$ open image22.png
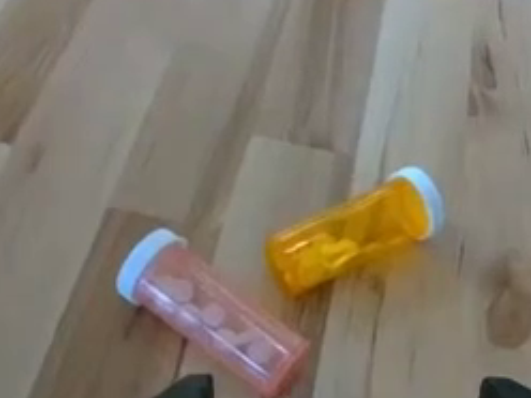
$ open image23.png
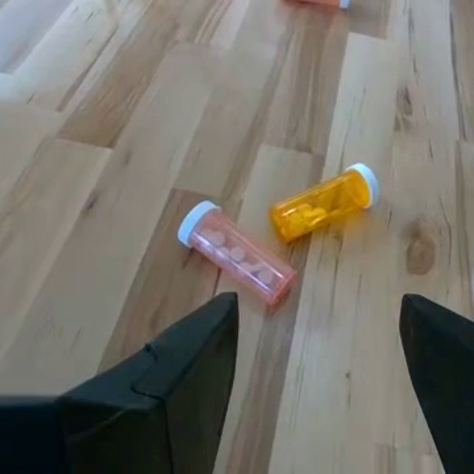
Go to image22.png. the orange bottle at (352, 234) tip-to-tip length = 7 cm
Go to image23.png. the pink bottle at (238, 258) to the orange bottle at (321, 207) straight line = 6 cm
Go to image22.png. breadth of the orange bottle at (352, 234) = 3 cm
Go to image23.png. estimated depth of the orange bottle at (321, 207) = 25 cm
